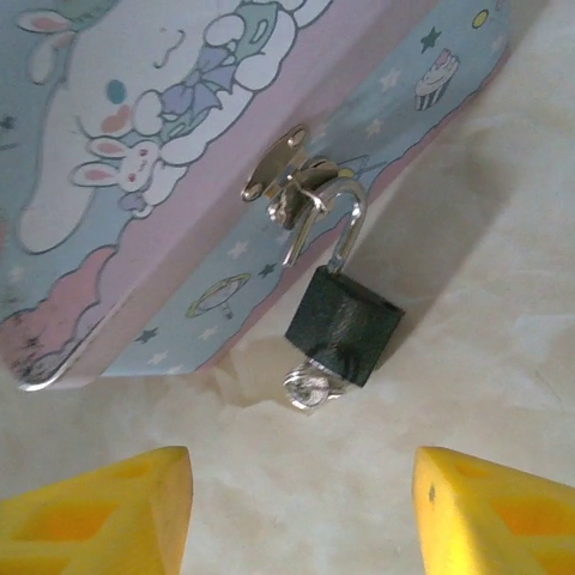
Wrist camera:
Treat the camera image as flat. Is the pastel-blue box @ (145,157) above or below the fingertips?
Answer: above
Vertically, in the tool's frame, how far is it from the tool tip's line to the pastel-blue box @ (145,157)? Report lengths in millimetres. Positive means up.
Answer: 52
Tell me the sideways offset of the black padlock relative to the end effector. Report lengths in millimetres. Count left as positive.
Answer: -14
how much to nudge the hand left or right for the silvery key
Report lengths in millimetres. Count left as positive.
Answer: -2
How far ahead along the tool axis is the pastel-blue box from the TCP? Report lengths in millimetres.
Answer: 48
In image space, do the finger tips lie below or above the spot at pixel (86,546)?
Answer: above
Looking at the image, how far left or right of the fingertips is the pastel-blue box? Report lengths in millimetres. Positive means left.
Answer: 38
